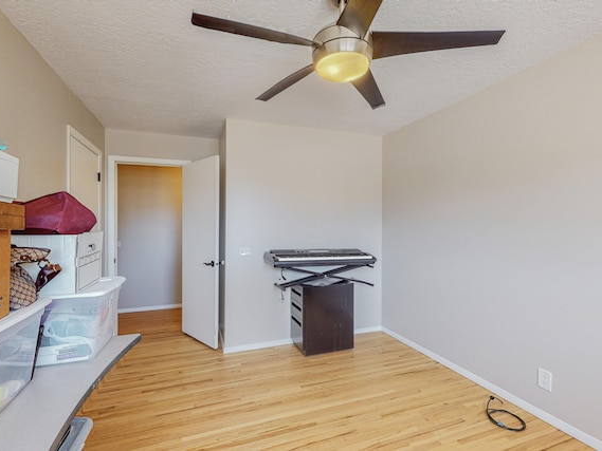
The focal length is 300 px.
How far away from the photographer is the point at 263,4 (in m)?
1.49

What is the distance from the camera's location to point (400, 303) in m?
3.47

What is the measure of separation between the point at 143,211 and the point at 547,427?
196 inches

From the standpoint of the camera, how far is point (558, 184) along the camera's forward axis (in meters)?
2.07

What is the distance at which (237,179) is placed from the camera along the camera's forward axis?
3110 mm

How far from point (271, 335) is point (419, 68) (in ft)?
9.34

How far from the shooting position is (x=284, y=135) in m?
3.30

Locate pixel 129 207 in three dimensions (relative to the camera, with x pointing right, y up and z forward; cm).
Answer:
(-261, 27, 437)

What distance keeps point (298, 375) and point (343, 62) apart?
8.05 feet

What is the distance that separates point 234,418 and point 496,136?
2.92m

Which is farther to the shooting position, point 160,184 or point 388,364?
point 160,184

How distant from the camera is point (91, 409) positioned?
81.7 inches

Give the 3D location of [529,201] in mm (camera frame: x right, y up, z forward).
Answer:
(1659, 177, 2226)

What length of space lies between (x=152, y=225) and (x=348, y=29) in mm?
4160

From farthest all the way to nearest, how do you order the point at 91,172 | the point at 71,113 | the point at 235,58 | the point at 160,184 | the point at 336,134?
the point at 160,184 > the point at 336,134 > the point at 91,172 > the point at 71,113 > the point at 235,58

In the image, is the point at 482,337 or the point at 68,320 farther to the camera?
the point at 482,337

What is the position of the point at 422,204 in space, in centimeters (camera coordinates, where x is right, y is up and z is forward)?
(127, 22, 317)

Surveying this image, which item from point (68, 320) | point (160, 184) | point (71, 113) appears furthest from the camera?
point (160, 184)

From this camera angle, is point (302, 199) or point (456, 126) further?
point (302, 199)

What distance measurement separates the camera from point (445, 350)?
2.88 metres

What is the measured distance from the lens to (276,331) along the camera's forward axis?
3290 mm

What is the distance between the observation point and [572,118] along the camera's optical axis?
6.53 ft

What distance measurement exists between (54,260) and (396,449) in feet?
6.91
